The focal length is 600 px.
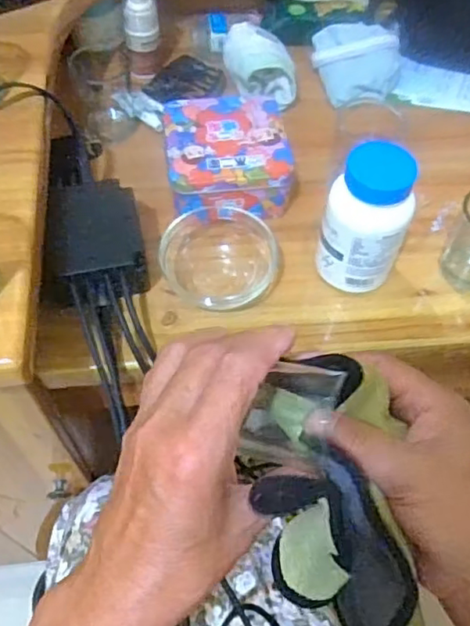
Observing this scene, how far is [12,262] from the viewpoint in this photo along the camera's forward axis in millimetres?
366

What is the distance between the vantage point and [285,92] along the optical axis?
0.588m

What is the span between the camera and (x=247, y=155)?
488 mm

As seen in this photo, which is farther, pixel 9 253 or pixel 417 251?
pixel 417 251

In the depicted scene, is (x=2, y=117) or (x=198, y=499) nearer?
(x=198, y=499)

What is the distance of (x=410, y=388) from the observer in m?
0.305

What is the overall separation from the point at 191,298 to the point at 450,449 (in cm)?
24.8

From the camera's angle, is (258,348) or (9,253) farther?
(9,253)

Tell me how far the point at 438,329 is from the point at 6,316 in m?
0.309

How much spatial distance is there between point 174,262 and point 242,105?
6.02 inches

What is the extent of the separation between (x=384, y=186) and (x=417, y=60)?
299 millimetres

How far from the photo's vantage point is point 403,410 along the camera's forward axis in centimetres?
30.6

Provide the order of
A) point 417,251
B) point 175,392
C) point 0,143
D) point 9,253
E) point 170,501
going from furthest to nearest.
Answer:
1. point 417,251
2. point 0,143
3. point 9,253
4. point 175,392
5. point 170,501

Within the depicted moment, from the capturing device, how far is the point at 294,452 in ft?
0.983

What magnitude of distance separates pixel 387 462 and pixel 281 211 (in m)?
0.288

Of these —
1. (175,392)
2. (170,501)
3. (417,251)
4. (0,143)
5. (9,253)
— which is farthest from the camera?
(417,251)

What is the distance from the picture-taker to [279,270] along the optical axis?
0.488 metres

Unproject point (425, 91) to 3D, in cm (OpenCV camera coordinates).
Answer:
(19.2, -22.3, 61.5)

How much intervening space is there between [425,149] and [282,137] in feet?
0.530

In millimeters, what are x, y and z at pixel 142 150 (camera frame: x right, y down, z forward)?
(-86, -151, 564)

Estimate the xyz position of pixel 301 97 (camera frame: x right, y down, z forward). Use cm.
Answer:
(6.7, -21.7, 61.4)

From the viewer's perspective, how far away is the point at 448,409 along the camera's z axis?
295 mm

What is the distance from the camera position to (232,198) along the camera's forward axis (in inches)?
19.56
